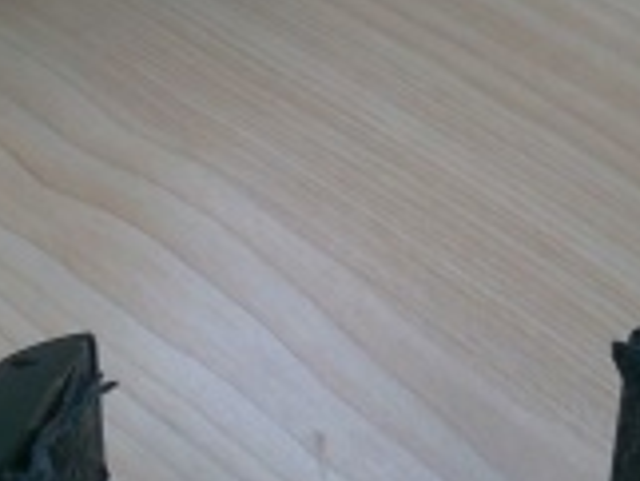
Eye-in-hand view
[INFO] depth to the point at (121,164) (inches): 8.6
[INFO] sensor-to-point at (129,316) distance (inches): 7.4
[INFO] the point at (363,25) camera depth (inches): 10.5
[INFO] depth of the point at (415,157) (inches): 9.1
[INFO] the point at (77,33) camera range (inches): 9.9
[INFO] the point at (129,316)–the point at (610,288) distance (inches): 4.4
